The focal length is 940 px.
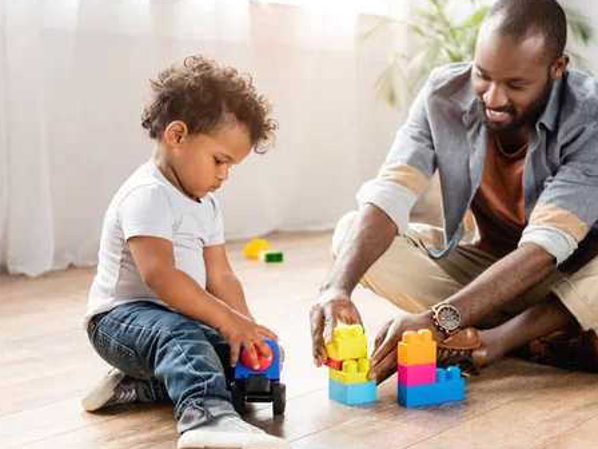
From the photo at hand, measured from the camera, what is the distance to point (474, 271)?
6.69 feet

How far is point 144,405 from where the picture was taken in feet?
5.12

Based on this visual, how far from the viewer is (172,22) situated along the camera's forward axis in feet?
11.1

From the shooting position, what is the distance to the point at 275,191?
3.99 meters

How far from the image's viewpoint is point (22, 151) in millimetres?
2891

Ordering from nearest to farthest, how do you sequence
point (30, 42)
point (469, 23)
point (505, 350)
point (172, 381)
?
point (172, 381) < point (505, 350) < point (30, 42) < point (469, 23)

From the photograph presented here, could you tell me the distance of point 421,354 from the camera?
5.02 feet

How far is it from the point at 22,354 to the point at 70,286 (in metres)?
0.82

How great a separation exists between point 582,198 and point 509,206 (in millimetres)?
238

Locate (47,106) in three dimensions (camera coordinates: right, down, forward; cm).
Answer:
(-81, -38, 302)

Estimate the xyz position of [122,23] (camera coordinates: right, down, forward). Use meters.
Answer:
(-0.60, -0.69, 3.21)

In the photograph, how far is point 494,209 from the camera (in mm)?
1979

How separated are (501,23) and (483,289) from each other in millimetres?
491

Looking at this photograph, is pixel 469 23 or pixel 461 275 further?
pixel 469 23

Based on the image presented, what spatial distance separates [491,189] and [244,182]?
1946mm

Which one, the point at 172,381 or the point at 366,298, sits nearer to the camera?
the point at 172,381

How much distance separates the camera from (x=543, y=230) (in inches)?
67.1

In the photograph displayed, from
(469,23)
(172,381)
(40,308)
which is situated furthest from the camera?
(469,23)

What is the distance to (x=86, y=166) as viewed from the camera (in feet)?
10.4

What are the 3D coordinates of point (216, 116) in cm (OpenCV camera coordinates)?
(-13, -17, 151)

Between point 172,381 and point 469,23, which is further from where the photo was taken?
point 469,23

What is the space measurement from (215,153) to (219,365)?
13.5 inches

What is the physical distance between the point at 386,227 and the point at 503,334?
30 cm
